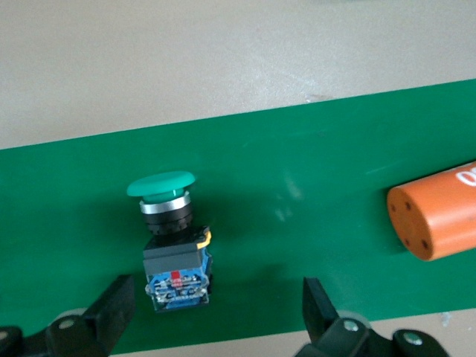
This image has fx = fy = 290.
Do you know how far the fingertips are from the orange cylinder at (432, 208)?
It's 12.0 cm.

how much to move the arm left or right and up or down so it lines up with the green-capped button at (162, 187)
Roughly 3.3 cm left and 5.5 cm up.

